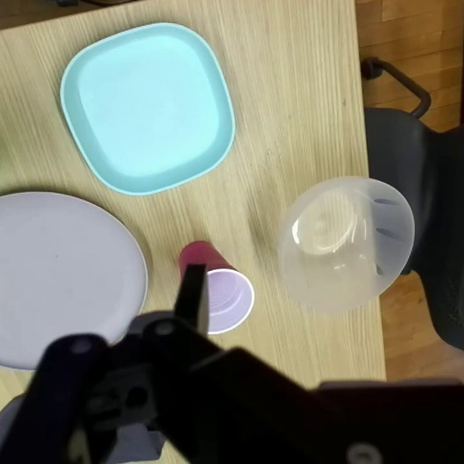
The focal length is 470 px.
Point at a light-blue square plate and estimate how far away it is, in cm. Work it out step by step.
Pixel: (148, 110)
Edge pixels: (120, 32), (177, 186)
Apparent size = sqrt((177 - 120)**2 + (186 - 32)**2) = 164 px
True size ~ 19.2 cm
Distance from the camera = focal length * true size / apparent size = 470 * 19.2 / 164 = 55.0 cm
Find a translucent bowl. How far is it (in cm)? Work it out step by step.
Pixel: (345, 251)
Edge pixels: (277, 244), (412, 244)
Apparent size = 412 - 277 = 135 px
True size ~ 20.9 cm
Distance from the camera = focal length * true size / apparent size = 470 * 20.9 / 135 = 72.8 cm
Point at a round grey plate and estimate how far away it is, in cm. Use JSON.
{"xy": [36, 277], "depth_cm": 62.1}
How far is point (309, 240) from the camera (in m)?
0.72
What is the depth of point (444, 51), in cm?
158.2
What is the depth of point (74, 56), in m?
0.53
